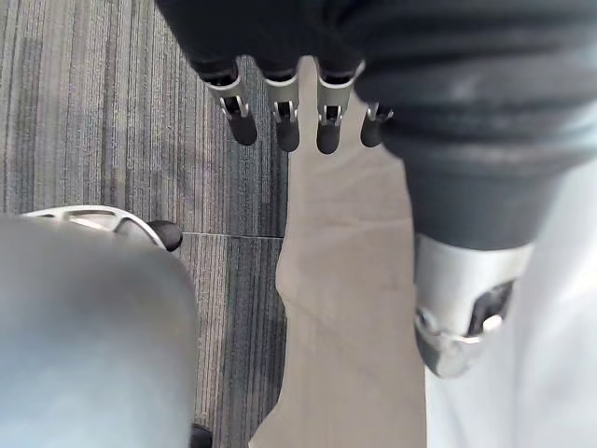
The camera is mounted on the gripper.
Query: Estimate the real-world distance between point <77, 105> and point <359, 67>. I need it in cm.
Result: 63.6 cm
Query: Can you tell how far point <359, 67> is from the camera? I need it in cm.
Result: 8.8 cm
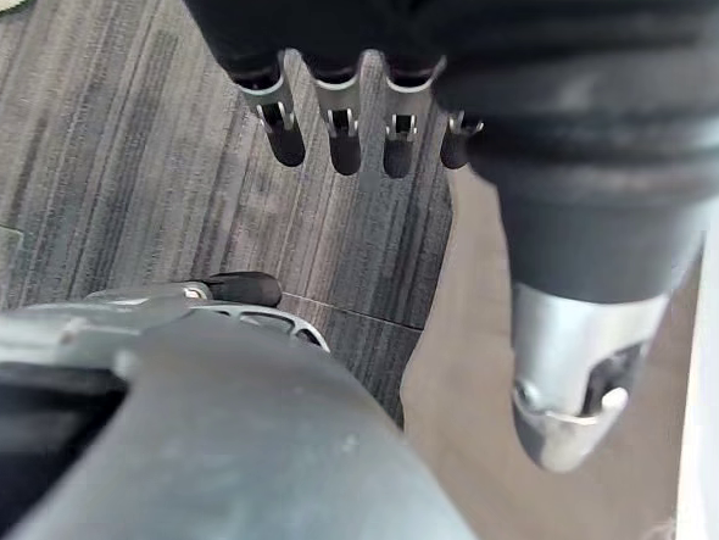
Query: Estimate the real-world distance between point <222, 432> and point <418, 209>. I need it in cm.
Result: 60.0 cm
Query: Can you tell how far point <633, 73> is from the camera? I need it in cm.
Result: 3.9 cm
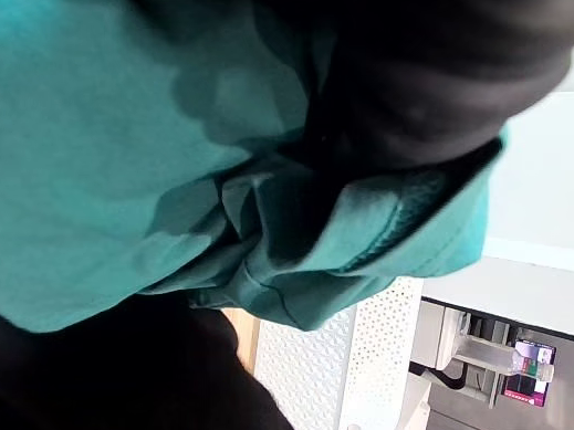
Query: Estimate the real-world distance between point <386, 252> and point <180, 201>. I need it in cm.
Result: 5.2 cm
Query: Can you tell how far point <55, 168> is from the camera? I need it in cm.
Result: 7.9 cm
